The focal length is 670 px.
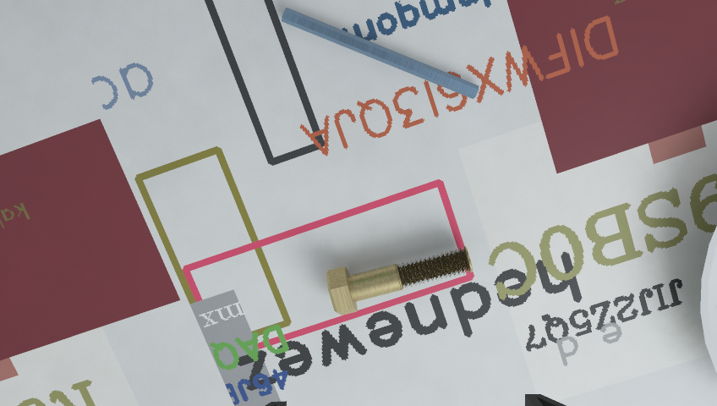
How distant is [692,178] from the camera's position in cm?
28.6

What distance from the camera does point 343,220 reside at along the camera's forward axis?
0.957ft

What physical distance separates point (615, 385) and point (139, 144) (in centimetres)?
24.1

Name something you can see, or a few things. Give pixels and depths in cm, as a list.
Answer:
- bolt (390, 278): 28.2 cm

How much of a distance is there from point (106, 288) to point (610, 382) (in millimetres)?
235

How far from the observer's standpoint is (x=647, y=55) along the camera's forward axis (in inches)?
10.78

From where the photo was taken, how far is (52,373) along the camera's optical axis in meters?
0.311

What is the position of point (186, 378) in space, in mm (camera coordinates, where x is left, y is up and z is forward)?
(80, -82, 311)

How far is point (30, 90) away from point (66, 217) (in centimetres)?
5.6

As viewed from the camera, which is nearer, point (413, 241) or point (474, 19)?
point (474, 19)

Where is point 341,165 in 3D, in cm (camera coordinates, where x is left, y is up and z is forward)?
(0.7, 1.6, 28.6)

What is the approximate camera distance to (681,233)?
29.2 cm

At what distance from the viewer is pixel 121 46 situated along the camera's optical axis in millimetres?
275

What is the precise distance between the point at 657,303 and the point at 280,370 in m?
0.174

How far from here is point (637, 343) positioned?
0.304 metres

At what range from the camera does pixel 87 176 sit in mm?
288
